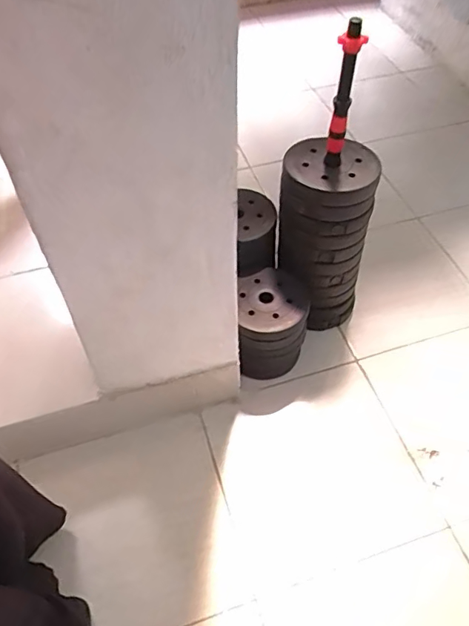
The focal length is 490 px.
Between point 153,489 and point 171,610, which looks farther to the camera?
point 153,489

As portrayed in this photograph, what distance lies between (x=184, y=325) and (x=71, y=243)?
0.907ft

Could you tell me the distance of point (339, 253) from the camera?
1104mm

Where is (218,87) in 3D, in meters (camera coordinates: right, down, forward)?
(-0.018, -0.255, 0.556)

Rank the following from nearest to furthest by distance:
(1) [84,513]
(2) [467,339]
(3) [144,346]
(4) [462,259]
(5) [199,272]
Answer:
(5) [199,272]
(3) [144,346]
(1) [84,513]
(2) [467,339]
(4) [462,259]

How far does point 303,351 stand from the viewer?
1.220 metres

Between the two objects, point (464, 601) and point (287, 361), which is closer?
point (464, 601)

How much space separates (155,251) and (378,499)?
73.5 cm

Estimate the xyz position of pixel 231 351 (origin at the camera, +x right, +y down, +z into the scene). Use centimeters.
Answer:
(-0.6, 7.9, 100.8)

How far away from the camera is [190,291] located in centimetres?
81.3

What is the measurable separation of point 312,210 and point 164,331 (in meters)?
0.408

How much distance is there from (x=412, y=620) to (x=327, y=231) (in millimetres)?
767

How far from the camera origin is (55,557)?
0.949 meters

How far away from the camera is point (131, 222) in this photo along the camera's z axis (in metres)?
0.684

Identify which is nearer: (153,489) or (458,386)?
(153,489)

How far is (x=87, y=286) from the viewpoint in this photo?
0.739 m

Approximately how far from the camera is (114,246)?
701 millimetres

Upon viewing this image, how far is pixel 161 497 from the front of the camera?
3.346 ft

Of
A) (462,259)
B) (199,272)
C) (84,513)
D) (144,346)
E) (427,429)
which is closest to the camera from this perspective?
(199,272)

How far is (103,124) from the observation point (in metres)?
0.558

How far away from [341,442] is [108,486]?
1.734 feet

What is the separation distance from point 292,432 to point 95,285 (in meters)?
0.641

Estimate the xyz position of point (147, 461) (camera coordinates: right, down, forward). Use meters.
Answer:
(-0.189, 0.321, 1.067)
